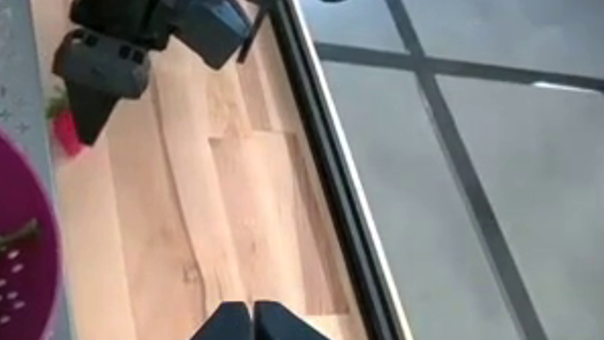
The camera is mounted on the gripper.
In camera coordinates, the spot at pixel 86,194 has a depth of 47.2 centimetres.
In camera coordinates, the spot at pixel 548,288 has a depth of 199.8 centimetres.
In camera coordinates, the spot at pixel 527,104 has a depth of 247.5 centimetres.
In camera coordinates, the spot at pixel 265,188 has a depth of 55.3 centimetres.
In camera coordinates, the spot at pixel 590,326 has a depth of 198.5 centimetres.
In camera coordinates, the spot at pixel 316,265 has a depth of 53.3 centimetres.
